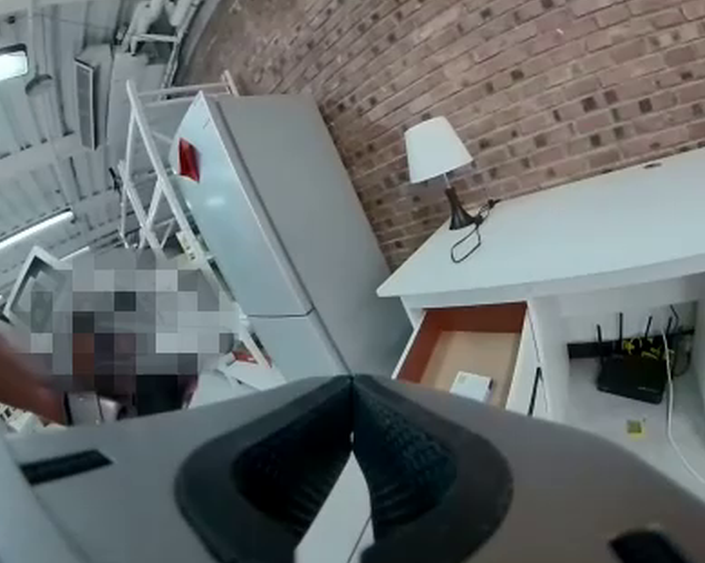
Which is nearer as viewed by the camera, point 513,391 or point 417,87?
point 513,391

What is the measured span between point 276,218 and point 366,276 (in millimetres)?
497

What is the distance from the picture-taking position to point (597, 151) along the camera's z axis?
2.139 feet

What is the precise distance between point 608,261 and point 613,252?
30 mm

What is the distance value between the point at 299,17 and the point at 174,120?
89.4 cm

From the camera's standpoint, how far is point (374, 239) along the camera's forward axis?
4.308 ft

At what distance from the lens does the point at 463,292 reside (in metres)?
0.526

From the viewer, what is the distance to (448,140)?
744 millimetres

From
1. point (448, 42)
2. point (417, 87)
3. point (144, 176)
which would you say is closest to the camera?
point (448, 42)

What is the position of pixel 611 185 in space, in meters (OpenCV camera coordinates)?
(0.740, -0.253, 0.572)

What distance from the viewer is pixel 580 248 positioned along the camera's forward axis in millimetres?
419

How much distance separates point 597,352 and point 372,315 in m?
0.980

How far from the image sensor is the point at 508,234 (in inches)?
25.18

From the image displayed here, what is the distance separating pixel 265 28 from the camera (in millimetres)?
1119

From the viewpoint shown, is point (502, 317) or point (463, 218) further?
point (463, 218)

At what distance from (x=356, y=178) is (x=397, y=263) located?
484 mm

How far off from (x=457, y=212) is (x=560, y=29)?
71.6 cm

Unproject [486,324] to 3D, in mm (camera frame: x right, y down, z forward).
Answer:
(359, 123, 696)

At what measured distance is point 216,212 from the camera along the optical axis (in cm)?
100.2

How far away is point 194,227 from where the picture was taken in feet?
4.060

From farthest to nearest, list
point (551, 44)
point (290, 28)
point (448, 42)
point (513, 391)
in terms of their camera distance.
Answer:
point (290, 28) → point (448, 42) → point (551, 44) → point (513, 391)

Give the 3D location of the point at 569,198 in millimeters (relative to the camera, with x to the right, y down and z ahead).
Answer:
(634, -228, 646)

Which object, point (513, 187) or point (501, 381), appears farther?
point (513, 187)
